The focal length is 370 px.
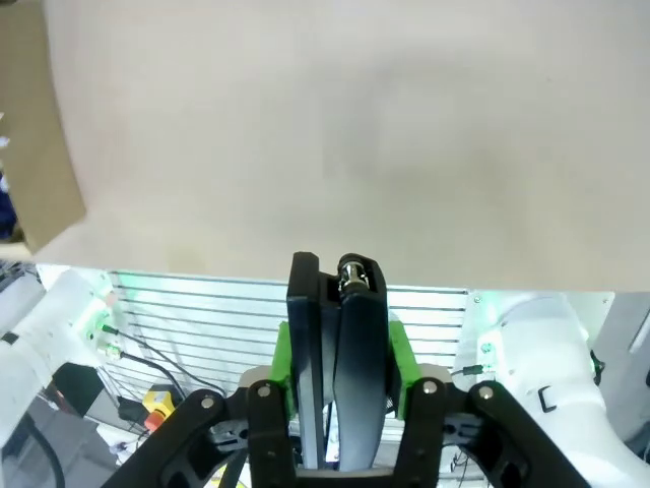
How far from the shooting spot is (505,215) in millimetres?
259

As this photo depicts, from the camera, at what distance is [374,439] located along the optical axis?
5.36 inches

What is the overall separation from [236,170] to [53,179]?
19.5 centimetres

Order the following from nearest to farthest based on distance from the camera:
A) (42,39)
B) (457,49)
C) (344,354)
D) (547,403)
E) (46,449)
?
(344,354)
(457,49)
(42,39)
(547,403)
(46,449)

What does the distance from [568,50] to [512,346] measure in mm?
348

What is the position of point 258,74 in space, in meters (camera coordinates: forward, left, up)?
(0.241, 0.048, 0.126)

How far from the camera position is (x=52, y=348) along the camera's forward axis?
19.26 inches

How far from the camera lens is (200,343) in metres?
0.609

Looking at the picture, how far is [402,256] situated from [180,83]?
8.93 inches

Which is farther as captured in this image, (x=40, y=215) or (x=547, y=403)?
(x=547, y=403)

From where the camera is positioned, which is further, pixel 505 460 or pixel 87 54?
pixel 87 54

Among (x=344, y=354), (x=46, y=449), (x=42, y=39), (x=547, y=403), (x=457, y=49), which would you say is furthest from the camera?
(x=46, y=449)

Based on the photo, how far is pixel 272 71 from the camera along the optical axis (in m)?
0.238

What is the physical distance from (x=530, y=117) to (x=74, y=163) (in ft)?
1.343

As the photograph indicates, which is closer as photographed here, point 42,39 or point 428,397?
point 428,397

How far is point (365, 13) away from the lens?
0.683 feet

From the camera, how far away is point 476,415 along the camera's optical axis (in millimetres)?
92

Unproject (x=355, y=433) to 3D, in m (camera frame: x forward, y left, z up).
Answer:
(0.133, -0.012, -0.073)

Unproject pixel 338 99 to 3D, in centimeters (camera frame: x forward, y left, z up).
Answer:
(24.1, -1.0, 10.5)

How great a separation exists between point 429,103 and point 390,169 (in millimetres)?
56

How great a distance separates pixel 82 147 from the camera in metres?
0.295

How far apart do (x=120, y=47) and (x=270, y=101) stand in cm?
14.7

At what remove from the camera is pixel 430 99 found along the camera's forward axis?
0.229 meters
